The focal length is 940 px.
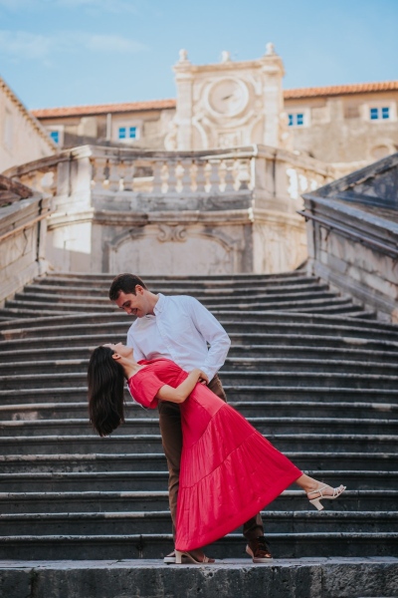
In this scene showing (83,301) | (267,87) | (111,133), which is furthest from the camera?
(111,133)

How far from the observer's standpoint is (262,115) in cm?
3478

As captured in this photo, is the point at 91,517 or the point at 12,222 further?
the point at 12,222

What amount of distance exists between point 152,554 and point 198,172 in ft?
39.4

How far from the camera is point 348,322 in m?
9.98

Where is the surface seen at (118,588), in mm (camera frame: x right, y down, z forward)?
(-345, 1246, 4035)

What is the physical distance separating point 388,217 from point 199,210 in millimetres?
5243

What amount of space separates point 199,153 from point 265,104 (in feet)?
61.3

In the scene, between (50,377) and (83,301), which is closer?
(50,377)

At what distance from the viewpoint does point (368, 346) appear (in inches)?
361

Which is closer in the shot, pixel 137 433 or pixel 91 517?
pixel 91 517

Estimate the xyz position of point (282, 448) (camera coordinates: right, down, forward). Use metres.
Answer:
(0.61, 1.09, 6.89)

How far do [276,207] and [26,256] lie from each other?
6.37 m

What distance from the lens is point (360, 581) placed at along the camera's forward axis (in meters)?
4.07

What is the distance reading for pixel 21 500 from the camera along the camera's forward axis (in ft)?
20.4

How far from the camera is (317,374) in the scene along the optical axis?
317 inches

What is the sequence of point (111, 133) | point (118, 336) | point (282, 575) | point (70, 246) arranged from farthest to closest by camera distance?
1. point (111, 133)
2. point (70, 246)
3. point (118, 336)
4. point (282, 575)

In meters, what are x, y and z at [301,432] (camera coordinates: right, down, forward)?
(0.79, 1.02, 7.21)

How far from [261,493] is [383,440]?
2838mm

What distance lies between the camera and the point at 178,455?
470cm

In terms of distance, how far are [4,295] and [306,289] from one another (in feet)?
12.0

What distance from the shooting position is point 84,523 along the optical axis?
5.96 meters

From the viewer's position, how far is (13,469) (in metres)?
6.73
